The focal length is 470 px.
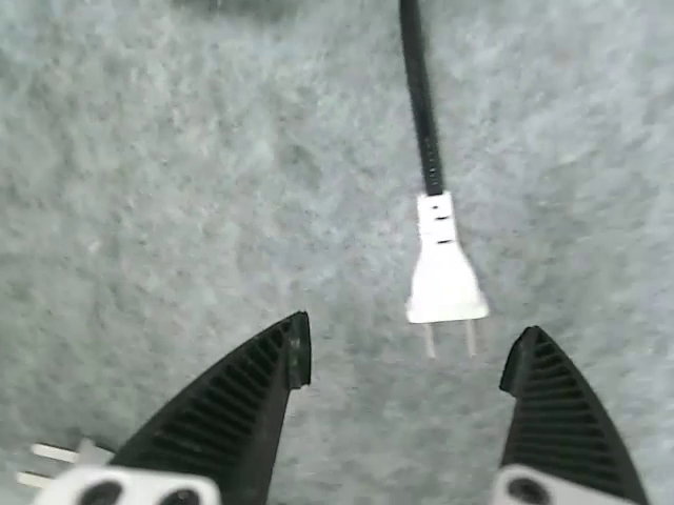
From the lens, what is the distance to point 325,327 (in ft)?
0.547

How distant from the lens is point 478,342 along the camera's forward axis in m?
0.171

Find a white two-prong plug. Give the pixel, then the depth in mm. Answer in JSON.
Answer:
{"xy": [443, 273], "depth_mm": 156}

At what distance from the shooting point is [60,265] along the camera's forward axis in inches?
6.10

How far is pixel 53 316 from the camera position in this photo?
6.45 inches

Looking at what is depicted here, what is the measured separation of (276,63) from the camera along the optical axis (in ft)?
0.415

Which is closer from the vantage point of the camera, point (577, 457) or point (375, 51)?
point (577, 457)

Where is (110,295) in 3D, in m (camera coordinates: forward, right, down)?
(0.160, -0.079, 0.014)

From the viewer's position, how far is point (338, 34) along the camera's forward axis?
0.123m

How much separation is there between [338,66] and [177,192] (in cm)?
6.0

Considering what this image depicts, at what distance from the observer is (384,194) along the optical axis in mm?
143

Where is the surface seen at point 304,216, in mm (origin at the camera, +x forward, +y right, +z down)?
(147, -13, -11)

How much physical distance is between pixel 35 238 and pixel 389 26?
12.5cm

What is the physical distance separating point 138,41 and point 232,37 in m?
0.025

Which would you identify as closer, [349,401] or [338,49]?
[338,49]

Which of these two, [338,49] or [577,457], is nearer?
[577,457]

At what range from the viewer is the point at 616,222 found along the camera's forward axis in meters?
0.149
